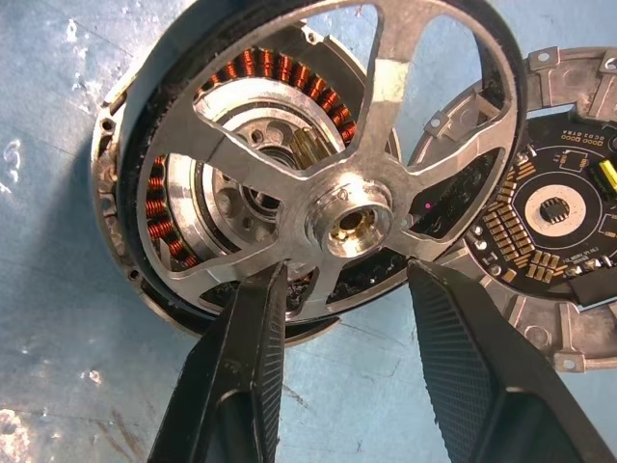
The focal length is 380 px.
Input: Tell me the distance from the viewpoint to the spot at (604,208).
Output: Approximately 11.2 centimetres
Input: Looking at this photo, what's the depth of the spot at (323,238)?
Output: Approximately 8.6 centimetres
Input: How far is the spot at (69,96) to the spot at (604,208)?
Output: Approximately 16.1 centimetres
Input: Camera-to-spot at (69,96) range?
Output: Approximately 11.0 centimetres
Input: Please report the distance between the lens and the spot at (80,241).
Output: Approximately 11.2 centimetres
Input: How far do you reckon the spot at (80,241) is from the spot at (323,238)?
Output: Approximately 7.5 centimetres
